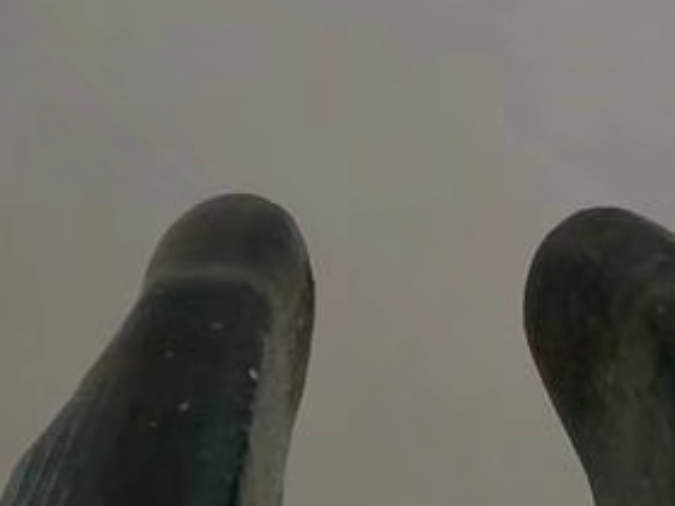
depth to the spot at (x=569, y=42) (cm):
45.0
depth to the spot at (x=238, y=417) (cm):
6.5
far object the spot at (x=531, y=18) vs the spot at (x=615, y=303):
spot at (x=531, y=18)
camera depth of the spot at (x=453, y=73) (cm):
46.6
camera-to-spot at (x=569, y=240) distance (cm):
9.7
